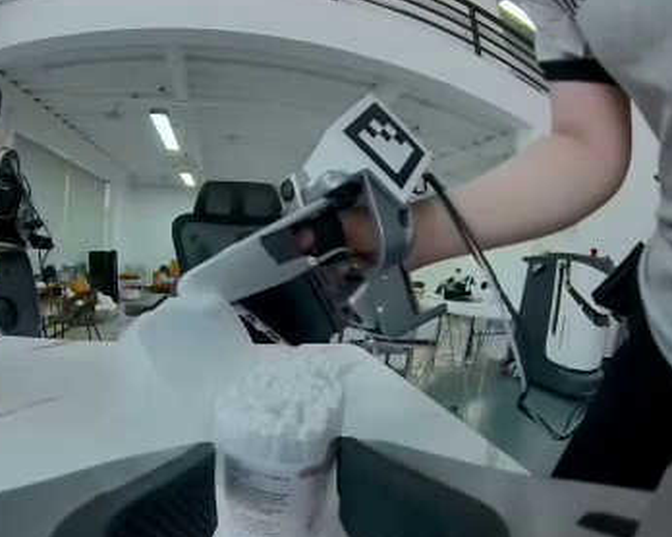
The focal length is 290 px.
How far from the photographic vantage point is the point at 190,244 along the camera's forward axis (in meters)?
0.998

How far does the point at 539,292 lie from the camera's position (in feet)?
6.862

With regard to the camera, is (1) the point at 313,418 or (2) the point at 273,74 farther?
(2) the point at 273,74

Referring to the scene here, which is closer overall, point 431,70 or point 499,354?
point 431,70

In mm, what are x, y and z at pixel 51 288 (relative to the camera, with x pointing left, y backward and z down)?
(3347, -2445, 143)

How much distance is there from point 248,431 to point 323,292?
14.7cm

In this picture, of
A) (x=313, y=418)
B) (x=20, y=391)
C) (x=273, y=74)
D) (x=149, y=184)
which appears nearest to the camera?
(x=313, y=418)

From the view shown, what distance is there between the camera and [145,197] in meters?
4.137

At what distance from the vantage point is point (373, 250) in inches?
7.59

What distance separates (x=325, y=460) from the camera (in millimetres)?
83

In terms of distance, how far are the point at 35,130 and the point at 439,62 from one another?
4106 mm

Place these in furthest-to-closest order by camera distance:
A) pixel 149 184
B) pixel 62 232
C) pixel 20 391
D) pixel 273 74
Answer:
pixel 149 184 > pixel 62 232 > pixel 273 74 > pixel 20 391

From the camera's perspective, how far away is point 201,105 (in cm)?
269.8

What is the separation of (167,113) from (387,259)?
3.266 meters

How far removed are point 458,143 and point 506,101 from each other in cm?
148.5

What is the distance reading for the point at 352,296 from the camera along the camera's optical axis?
7.54 inches

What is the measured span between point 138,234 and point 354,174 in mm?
5145

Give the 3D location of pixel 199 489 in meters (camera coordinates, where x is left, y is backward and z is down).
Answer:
(0.038, -0.065, 0.066)

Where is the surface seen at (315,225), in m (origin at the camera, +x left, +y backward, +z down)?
(0.012, -0.173, -0.026)

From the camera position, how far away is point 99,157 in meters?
3.703

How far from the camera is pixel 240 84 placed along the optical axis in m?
2.555

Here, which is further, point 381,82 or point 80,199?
point 80,199

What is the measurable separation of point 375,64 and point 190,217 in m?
1.849
